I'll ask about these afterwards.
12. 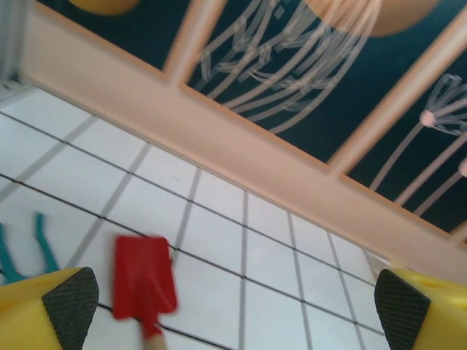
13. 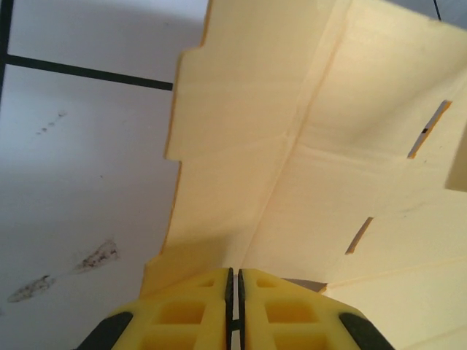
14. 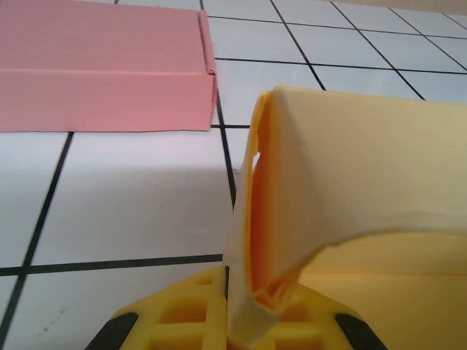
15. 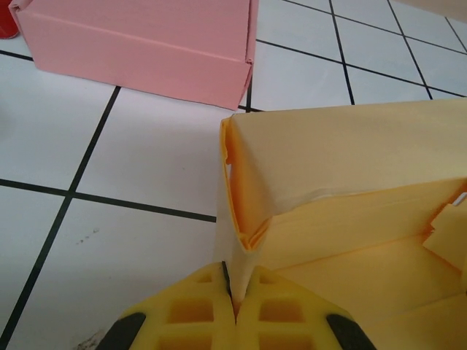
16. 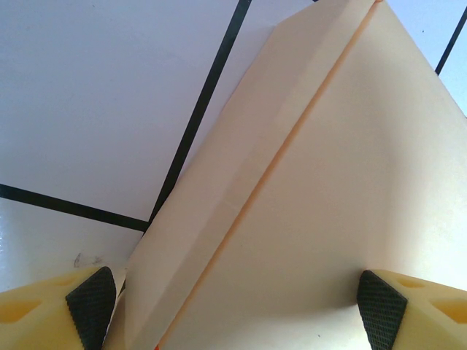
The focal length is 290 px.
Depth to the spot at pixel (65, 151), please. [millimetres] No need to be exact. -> Approx. 87 mm.
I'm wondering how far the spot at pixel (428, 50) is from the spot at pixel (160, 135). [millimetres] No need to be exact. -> Approx. 126 mm.
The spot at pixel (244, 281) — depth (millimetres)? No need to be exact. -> Approx. 75 mm.
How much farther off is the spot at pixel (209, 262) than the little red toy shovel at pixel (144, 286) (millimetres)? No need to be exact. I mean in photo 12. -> Approx. 84 mm.
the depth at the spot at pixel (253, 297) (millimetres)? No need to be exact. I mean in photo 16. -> Approx. 76 mm.
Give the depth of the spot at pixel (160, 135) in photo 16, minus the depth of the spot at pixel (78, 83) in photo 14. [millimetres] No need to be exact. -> -67 mm.
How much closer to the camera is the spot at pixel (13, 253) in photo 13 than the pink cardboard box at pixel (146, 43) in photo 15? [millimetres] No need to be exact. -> 96 mm.
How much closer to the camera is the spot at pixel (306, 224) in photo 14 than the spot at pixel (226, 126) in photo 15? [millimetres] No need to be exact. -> 55 mm.
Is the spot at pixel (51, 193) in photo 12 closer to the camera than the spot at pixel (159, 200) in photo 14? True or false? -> False.
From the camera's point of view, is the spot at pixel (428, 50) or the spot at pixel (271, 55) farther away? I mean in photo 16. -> The spot at pixel (428, 50).
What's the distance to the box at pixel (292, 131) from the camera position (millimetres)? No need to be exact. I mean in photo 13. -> Approx. 90 mm.
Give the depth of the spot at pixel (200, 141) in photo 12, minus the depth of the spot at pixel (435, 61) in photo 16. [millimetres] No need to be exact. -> 417 mm.
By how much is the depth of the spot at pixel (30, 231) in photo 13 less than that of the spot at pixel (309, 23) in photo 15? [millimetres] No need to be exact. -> 238 mm.
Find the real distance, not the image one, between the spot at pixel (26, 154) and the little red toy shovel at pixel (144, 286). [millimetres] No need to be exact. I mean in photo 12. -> Approx. 228 mm.
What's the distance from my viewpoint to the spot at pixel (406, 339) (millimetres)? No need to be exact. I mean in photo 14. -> Approx. 125 mm.
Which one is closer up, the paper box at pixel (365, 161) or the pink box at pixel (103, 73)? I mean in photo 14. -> The paper box.
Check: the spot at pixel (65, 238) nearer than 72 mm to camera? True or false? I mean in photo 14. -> False.
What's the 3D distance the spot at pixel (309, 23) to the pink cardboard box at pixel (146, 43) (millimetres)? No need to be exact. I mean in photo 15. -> Approx. 225 mm.
